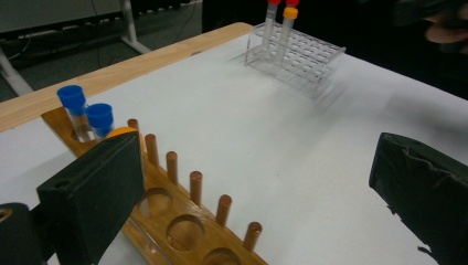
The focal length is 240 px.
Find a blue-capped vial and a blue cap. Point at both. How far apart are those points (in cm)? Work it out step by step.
Blue-capped vial: pixel (71, 94), depth ~ 17.0 cm
Blue cap: pixel (99, 116), depth ~ 15.7 cm
Difference across the image ~ 3.2 cm
Depth difference = 17.0 - 15.7 = 1.3 cm
Total distance = sqrt(difference across the image**2 + depth difference**2) = sqrt(3.2**2 + 1.3**2) = 3.5 cm
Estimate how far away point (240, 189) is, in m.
0.270
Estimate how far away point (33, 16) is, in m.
1.314
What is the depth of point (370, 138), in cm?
35.9
